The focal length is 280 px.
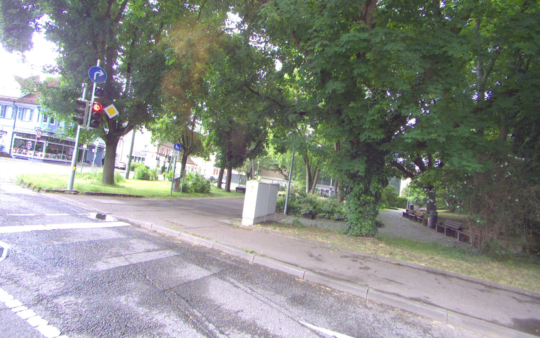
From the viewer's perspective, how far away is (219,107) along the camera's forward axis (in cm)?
1351

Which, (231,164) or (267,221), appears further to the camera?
(231,164)

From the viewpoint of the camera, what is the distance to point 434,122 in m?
6.03

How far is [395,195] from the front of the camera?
42733 mm

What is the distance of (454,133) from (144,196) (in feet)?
42.6

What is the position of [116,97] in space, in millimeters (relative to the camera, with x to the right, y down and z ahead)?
(-7969, -3914, 14311)

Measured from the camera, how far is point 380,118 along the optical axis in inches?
238

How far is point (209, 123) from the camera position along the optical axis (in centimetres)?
2170

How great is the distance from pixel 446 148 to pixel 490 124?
4.85ft

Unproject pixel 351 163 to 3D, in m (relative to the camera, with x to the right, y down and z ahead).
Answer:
(2.26, -0.34, 7.87)

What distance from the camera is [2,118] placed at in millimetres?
37021

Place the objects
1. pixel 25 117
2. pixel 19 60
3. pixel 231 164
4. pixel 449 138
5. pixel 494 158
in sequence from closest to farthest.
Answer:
pixel 449 138, pixel 494 158, pixel 19 60, pixel 231 164, pixel 25 117

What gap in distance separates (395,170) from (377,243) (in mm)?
26587

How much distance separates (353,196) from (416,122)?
112 inches

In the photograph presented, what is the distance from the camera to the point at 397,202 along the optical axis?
173 ft

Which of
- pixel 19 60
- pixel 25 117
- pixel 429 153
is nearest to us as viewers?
pixel 429 153

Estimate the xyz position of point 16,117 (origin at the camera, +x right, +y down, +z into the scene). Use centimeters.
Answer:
(-3387, -759, 3688)

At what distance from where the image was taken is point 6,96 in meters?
37.5

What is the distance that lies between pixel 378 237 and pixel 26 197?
438 inches

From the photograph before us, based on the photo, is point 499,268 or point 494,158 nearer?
point 499,268

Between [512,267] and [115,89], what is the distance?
1744 cm

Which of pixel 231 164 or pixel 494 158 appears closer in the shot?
pixel 494 158

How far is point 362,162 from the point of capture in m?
7.87
